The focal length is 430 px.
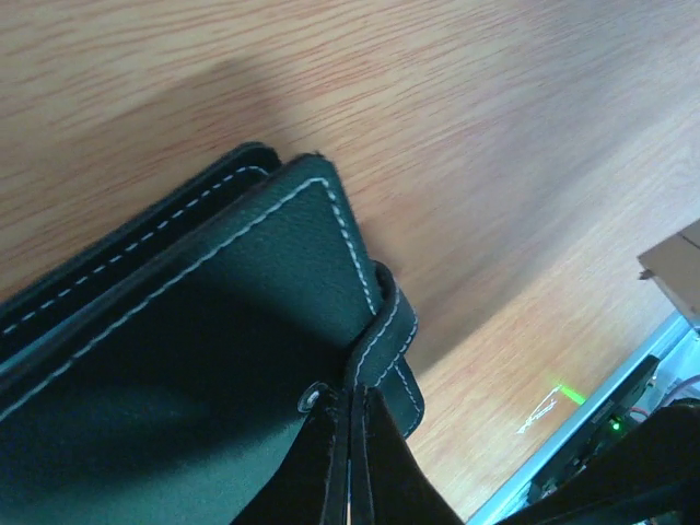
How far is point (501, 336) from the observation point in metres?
0.189

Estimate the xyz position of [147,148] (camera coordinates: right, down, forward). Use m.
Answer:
(-0.032, -0.018, 0.068)

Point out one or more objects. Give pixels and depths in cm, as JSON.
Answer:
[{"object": "black card holder", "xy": [220, 329], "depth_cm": 7.3}]

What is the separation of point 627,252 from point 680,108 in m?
0.082

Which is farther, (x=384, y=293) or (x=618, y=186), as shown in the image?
(x=618, y=186)

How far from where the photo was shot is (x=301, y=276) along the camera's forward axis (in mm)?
80

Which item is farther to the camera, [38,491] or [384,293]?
[384,293]

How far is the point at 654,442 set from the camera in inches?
4.71

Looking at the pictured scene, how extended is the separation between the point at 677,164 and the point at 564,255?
9.7 centimetres

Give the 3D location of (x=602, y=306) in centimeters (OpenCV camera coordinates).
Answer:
(15.7, 2.9, 26.2)

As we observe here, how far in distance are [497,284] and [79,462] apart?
140 millimetres

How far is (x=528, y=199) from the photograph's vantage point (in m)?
0.147

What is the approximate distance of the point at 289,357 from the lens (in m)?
0.085

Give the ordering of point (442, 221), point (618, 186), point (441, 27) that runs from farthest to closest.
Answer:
point (618, 186) > point (442, 221) > point (441, 27)

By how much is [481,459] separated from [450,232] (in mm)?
193

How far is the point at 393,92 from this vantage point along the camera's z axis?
0.300ft

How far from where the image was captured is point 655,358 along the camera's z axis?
435 millimetres

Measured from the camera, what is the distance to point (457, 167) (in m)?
0.116
